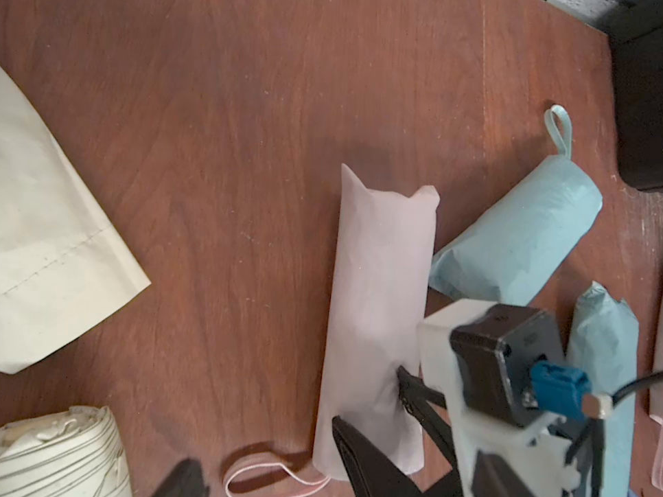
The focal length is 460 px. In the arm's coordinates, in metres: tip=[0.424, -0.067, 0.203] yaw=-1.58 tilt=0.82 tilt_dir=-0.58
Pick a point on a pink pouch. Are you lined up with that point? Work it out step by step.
Pink pouch: pixel (387, 224)
Spot straight below the gripper: (175, 369)
Error right in the image ≈ 0.110 m
Error up in the image ≈ 0.077 m
Image right, in the arm's axes = (cos(yaw), sin(yaw)) = (cos(-1.58), sin(-1.58)) = (-0.009, -1.000)
Image up, in the arm's axes = (-sin(yaw), cos(yaw)) = (1.000, -0.009)
Move = error right * image right + error up * image up = 0.110 * (-0.009, -1.000) + 0.077 * (1.000, -0.009) = (0.076, -0.111) m
New position = tip + move = (0.424, -0.067) + (0.076, -0.111) = (0.500, -0.178) m
Length of the move = sqrt(0.076^2 + (-0.111)^2) = 0.135 m
Lined up (within 0.02 m)? 0.135 >= 0.02, so no
